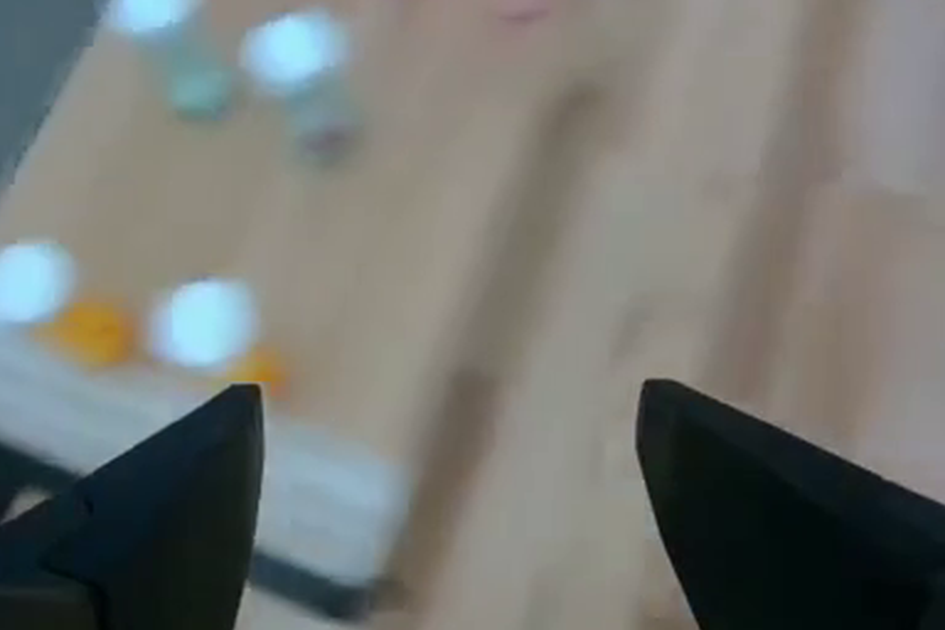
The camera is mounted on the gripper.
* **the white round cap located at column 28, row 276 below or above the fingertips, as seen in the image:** Above.
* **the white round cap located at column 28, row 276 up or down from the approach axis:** Down.
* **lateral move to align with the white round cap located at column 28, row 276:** Left by 11.6cm.
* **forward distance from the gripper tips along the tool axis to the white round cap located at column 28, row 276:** 12.8cm.
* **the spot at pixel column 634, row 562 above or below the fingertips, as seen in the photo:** Below.
